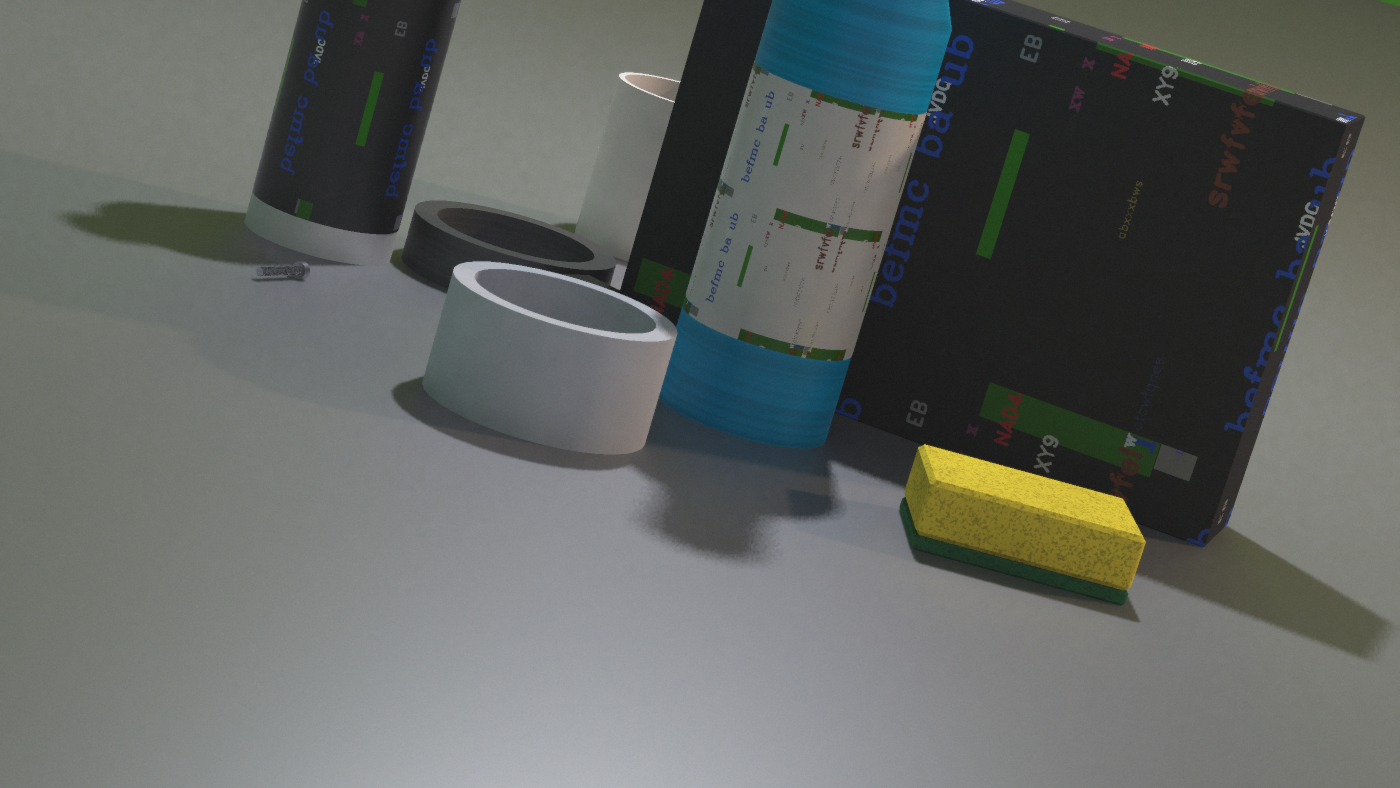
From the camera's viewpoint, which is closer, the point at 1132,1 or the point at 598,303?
the point at 598,303

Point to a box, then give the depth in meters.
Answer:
[1057, 252], 1.491 meters

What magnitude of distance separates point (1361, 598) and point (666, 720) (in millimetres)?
510

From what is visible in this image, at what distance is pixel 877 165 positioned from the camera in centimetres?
142.1

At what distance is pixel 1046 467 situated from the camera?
1.51 metres

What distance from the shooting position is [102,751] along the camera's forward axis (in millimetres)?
914

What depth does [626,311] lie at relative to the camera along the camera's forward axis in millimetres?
1404

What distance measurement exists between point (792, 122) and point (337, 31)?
0.23m

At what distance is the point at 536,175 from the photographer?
6.156 ft

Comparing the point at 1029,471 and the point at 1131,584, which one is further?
the point at 1029,471

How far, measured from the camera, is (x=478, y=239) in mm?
1625

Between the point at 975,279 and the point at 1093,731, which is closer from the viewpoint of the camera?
the point at 1093,731

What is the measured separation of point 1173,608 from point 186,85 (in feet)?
2.31

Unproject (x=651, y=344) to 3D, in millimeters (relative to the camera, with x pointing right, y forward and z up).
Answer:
(-19, 1349, 20)

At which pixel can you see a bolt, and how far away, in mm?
(293, 270), 1482 mm

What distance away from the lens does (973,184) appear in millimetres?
1499

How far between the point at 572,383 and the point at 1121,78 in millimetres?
299

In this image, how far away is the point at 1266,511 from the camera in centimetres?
159.3

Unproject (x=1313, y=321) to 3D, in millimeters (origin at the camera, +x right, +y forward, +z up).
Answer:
(386, 2149, 46)
